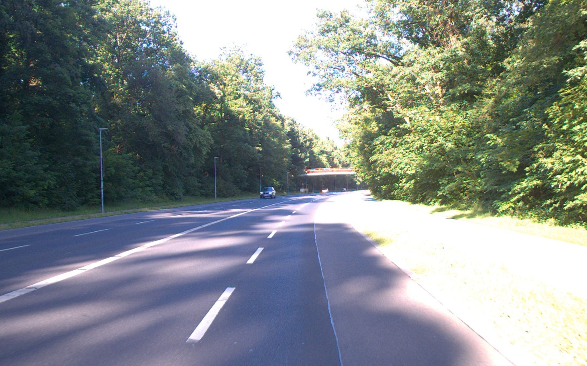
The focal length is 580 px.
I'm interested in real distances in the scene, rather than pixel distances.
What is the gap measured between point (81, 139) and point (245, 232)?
73.7 ft

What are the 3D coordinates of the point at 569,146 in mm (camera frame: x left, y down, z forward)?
(-8593, -1092, 17721)

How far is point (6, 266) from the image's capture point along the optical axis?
1140cm

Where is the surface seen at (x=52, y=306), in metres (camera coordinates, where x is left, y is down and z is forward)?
(3.11, 1.52, 7.56)

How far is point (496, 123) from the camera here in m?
29.4

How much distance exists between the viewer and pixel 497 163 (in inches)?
1011

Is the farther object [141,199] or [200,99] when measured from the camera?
[200,99]

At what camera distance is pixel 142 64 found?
55128 mm

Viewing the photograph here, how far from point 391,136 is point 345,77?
5887 mm

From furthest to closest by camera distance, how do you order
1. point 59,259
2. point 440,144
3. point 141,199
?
point 141,199 → point 440,144 → point 59,259

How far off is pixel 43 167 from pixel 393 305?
108 feet

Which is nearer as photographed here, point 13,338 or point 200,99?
point 13,338

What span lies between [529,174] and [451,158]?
31.2ft

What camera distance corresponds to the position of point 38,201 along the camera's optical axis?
3336 cm

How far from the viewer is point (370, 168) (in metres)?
62.7

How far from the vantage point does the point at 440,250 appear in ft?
43.7

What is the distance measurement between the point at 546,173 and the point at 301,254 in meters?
11.2

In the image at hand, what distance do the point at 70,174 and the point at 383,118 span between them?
84.3 ft

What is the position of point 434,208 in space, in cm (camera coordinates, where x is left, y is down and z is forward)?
(-879, 150, 3568)

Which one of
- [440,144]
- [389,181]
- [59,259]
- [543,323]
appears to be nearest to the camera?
[543,323]

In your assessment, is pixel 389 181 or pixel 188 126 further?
pixel 188 126

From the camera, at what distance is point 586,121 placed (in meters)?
16.3

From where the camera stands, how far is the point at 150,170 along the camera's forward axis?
57.2m
